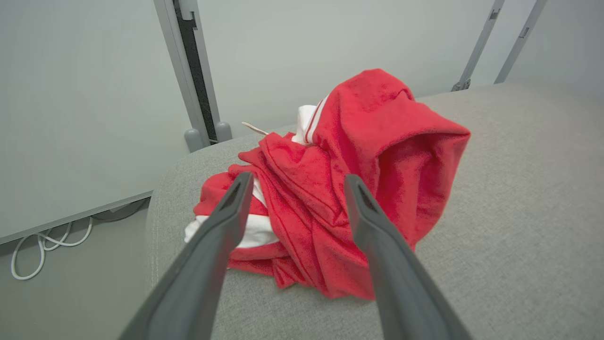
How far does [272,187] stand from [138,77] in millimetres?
471

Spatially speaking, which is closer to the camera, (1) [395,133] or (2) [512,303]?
(1) [395,133]

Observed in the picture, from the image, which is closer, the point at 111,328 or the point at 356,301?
the point at 356,301

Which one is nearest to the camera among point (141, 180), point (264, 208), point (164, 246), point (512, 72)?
point (264, 208)

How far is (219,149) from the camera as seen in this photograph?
14.62 inches

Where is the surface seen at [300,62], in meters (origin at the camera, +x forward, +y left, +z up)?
(0.614, -0.002, 0.285)

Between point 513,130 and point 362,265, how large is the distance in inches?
17.26

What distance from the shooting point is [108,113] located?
1.574 feet

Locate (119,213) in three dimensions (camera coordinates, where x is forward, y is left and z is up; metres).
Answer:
(0.653, 0.521, -0.131)

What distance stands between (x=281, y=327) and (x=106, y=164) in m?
0.59

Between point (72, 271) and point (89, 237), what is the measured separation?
102mm

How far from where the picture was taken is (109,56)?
0.42 meters

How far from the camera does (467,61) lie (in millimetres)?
945

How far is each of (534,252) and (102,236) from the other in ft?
2.95

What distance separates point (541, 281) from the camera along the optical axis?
19.5 centimetres

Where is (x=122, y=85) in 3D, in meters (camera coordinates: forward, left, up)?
(0.464, 0.365, 0.171)

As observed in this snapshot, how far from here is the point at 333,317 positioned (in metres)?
0.18

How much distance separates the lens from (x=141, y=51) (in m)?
0.45

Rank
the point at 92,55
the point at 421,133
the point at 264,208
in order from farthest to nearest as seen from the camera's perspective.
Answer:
the point at 92,55 > the point at 264,208 > the point at 421,133

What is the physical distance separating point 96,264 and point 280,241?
0.67 metres

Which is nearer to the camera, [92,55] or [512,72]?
[92,55]

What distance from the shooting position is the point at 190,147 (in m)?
0.62

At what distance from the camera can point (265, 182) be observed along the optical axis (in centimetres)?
18.4
